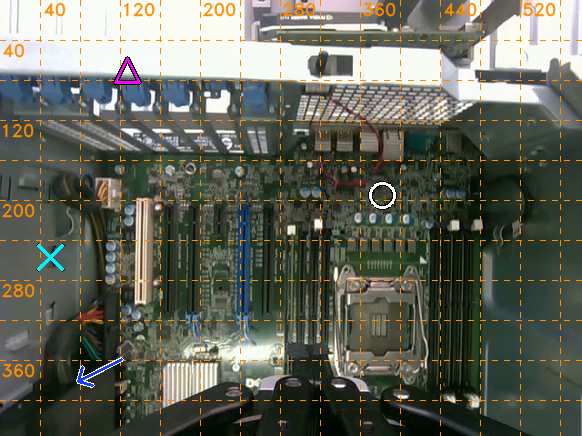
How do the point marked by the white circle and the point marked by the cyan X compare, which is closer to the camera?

The point marked by the cyan X.

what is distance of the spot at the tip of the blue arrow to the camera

9.3 inches.

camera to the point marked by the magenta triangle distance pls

6.1 inches.

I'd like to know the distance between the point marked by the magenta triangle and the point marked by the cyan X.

6.1 inches.

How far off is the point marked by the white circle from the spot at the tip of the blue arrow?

10.6 inches.

